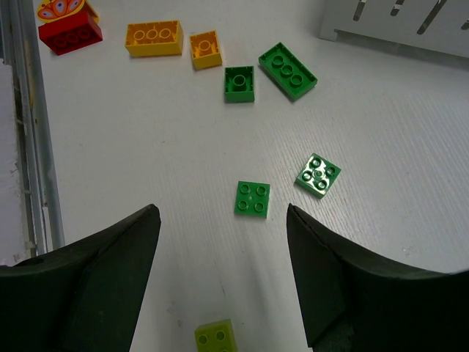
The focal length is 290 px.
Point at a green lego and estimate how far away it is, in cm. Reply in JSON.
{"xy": [318, 175], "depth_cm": 27.6}
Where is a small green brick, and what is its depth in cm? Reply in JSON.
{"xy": [215, 336], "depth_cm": 25.7}
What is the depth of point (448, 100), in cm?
29.6
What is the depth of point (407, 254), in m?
0.27
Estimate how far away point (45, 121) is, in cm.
35.8
